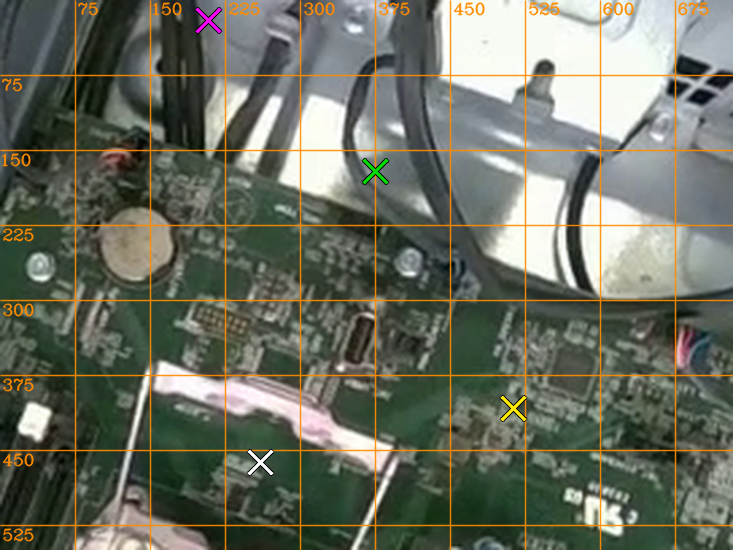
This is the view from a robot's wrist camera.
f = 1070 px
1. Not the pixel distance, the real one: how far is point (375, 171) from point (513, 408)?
0.079 m
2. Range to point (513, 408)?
0.294 m
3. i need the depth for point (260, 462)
0.284 m
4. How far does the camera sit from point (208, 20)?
0.324 m
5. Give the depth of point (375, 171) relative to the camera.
0.316 m
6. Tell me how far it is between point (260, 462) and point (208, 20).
0.133 m
